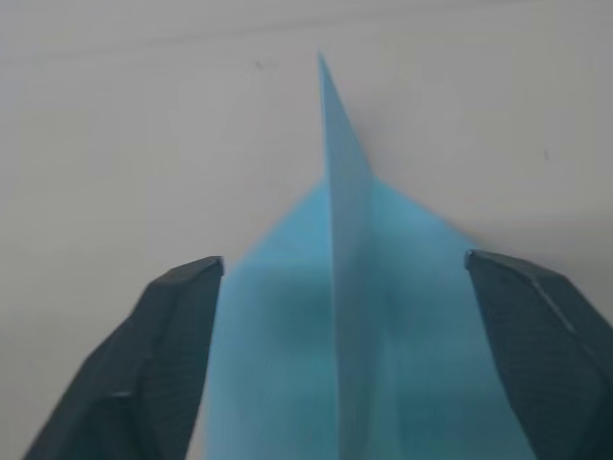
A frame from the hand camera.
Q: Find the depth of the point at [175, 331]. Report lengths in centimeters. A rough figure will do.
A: around 7 centimeters
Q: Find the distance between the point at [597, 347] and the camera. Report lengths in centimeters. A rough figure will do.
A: around 6 centimeters
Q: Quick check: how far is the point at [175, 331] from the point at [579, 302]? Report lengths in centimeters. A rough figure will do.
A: around 7 centimeters
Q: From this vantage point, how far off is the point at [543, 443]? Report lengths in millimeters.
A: around 70 millimeters
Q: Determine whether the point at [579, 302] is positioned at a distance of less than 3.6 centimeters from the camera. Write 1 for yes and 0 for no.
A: 0
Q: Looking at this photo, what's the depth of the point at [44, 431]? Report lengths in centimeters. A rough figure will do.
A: around 6 centimeters
